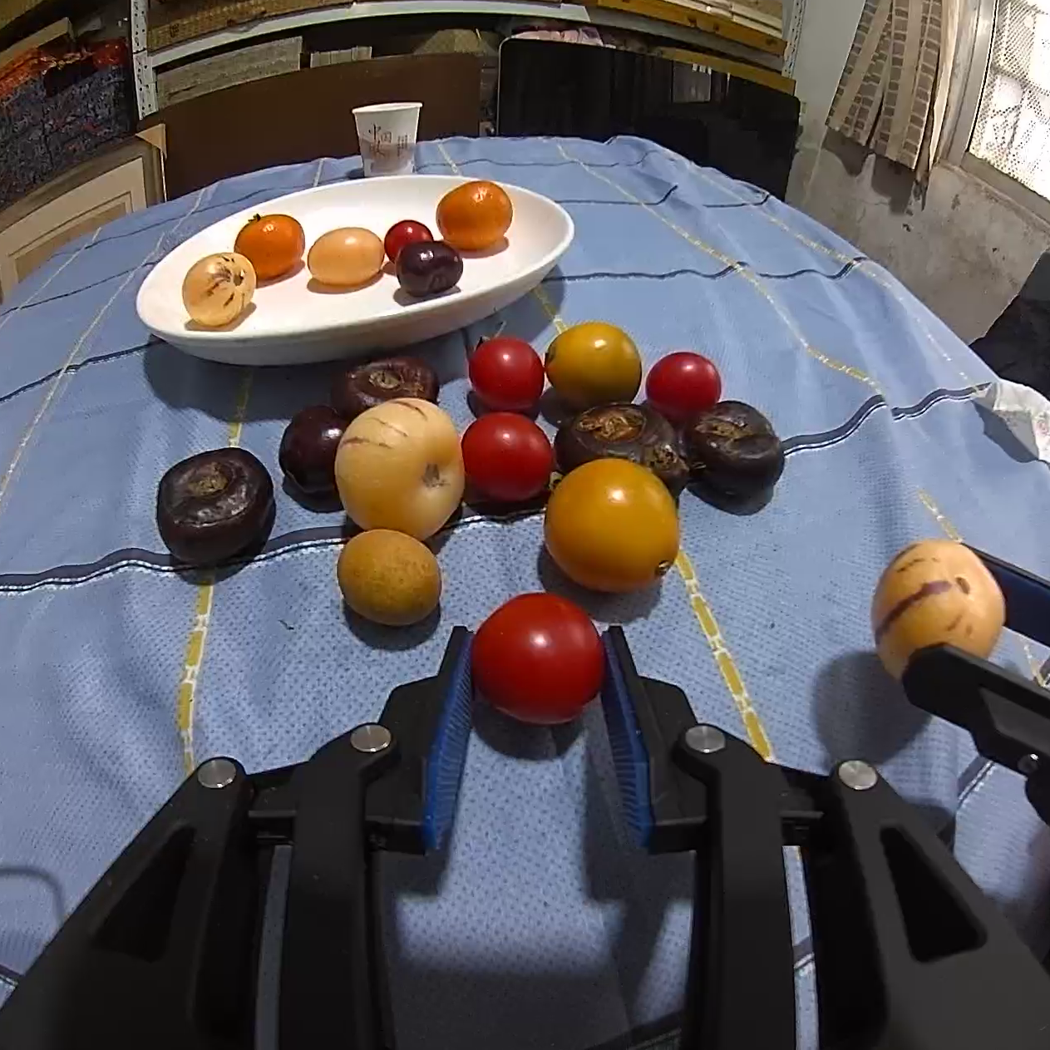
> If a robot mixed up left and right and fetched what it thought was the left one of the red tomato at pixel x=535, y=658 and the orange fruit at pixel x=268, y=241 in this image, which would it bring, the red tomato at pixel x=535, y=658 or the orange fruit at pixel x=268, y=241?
the red tomato
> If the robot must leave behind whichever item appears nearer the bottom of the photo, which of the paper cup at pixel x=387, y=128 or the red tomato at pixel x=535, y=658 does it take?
the paper cup
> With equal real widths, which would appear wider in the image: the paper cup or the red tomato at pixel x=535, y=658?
the red tomato
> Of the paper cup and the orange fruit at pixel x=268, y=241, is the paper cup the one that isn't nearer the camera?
yes
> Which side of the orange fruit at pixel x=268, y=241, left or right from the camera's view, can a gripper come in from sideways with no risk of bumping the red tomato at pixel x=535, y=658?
left
